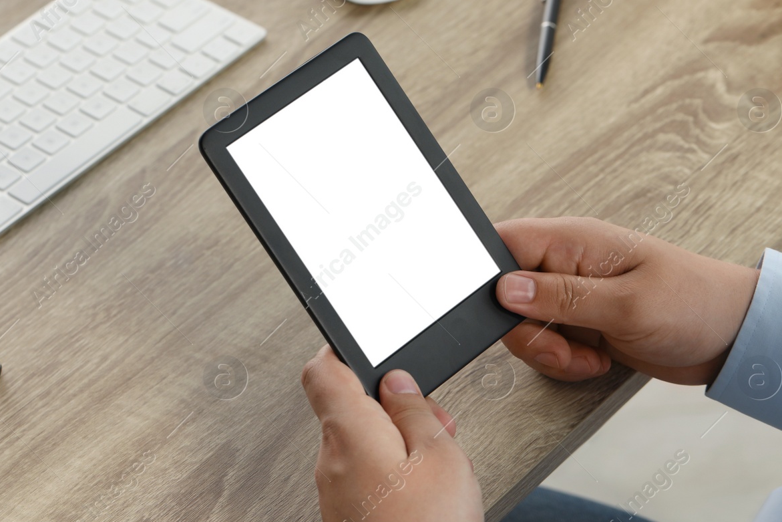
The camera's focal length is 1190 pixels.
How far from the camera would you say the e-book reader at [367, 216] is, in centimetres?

62.3 centimetres.

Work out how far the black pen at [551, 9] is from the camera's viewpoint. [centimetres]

81.1 centimetres.

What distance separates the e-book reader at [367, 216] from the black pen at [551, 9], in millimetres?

269 millimetres.

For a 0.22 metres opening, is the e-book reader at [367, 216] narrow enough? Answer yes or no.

Yes.

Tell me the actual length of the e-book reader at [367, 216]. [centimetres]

17.6 centimetres.

